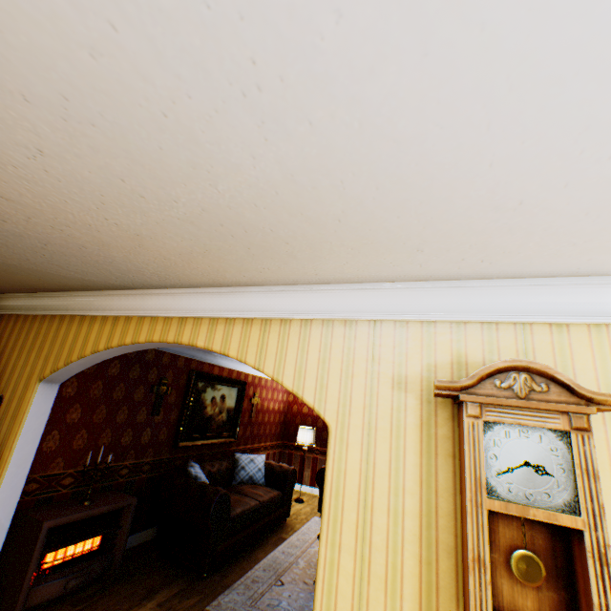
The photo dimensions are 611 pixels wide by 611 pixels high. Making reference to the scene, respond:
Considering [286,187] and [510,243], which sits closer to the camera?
[286,187]

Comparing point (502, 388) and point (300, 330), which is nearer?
point (502, 388)

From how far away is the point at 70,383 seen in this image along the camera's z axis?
3.95 metres

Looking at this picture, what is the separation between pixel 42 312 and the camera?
329 cm

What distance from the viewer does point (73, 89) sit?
0.90 metres

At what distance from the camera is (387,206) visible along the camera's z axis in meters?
1.23

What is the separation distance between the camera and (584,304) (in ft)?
5.18

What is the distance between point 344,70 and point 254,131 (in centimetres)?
33

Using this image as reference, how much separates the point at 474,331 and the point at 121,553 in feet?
17.0

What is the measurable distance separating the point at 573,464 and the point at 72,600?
16.8ft

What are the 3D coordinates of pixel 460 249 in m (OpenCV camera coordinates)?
(0.74, -0.27, 1.46)

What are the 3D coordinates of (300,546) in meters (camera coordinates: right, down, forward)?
(-0.09, 4.25, 5.38)

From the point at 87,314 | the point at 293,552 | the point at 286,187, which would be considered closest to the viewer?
the point at 286,187

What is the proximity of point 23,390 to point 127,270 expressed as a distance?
198 centimetres

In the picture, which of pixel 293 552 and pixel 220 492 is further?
pixel 293 552

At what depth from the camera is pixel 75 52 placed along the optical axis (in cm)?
79

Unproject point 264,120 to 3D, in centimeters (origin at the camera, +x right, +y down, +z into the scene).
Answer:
(-12, -55, 92)

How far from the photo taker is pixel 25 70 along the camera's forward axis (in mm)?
856

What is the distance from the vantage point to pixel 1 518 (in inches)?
109

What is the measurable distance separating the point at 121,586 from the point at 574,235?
5.67 meters

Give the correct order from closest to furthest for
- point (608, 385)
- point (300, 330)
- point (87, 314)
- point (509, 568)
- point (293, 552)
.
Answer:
1. point (509, 568)
2. point (608, 385)
3. point (300, 330)
4. point (87, 314)
5. point (293, 552)

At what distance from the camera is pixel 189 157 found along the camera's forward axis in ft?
3.60

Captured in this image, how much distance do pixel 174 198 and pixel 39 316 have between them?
315 cm
